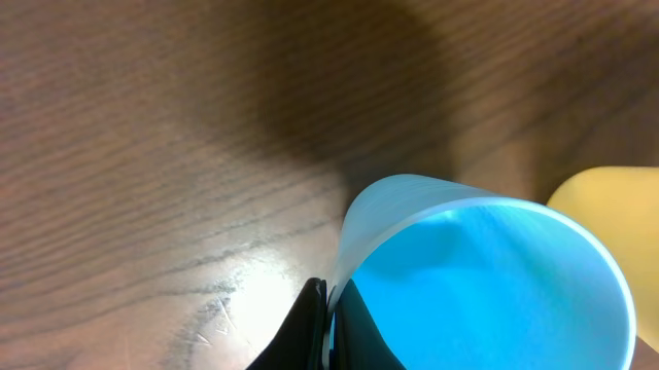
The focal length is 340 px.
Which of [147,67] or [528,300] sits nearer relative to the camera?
[528,300]

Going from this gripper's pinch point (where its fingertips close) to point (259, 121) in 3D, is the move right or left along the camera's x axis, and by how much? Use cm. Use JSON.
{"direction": "left", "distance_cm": 3.0}

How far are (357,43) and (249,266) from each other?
0.380 ft

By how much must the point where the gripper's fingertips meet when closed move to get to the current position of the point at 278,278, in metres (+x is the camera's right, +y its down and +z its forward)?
(-0.024, 0.012, 0.071)

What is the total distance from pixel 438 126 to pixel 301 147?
6.4cm

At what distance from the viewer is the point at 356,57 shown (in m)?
0.15

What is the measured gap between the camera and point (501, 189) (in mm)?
163

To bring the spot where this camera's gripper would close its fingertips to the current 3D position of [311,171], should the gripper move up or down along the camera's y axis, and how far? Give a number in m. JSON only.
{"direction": "up", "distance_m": 0.041}

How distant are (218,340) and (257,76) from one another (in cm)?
13.2

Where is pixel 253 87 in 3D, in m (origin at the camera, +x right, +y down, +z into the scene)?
(-0.032, -0.042, 0.148)

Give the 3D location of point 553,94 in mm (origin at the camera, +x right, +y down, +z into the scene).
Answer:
(107, -42, 156)

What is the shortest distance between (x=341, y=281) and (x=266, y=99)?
3.73 inches

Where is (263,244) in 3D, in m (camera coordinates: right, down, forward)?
(-0.031, 0.029, 0.162)

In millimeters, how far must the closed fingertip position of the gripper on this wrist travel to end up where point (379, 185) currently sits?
71

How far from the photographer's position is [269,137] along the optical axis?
0.499 feet

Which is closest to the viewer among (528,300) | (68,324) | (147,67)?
(528,300)

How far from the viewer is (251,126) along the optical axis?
151 mm

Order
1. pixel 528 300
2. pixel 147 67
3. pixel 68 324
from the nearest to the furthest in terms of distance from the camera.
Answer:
pixel 528 300 → pixel 147 67 → pixel 68 324

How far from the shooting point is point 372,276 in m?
0.16

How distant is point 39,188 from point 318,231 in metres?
0.13

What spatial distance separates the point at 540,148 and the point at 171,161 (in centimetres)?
17.4

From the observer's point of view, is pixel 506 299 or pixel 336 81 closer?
pixel 506 299

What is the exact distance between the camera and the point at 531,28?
0.15 meters

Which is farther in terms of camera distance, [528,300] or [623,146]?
[623,146]

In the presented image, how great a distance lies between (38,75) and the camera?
0.14 metres

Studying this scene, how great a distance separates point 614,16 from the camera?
0.15 metres

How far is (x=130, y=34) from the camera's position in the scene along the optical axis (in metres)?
0.14
